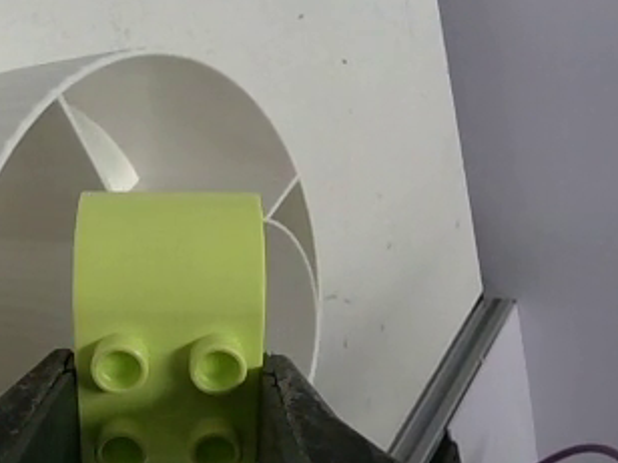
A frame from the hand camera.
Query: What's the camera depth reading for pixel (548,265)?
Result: 746 millimeters
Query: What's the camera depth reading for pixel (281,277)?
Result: 220 millimeters
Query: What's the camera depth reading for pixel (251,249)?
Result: 132 millimeters
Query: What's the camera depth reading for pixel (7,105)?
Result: 173 millimeters
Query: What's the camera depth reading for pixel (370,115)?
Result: 514 millimeters
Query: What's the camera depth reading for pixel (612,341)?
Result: 758 millimeters
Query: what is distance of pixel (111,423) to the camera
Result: 128 millimeters
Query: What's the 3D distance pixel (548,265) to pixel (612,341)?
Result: 95 millimeters
